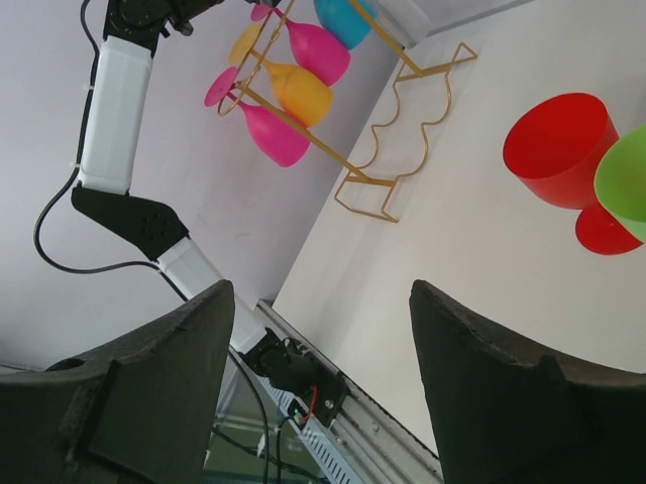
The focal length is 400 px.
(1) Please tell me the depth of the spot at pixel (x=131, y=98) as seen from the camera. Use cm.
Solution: Roughly 47.3cm
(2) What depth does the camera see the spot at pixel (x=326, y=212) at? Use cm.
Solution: Roughly 89.1cm
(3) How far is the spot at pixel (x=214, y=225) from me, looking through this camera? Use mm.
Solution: Roughly 867mm
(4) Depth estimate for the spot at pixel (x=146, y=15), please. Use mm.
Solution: Roughly 462mm
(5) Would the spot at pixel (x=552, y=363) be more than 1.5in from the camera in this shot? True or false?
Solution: True
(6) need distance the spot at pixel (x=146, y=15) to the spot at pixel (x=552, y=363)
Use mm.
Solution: Roughly 549mm
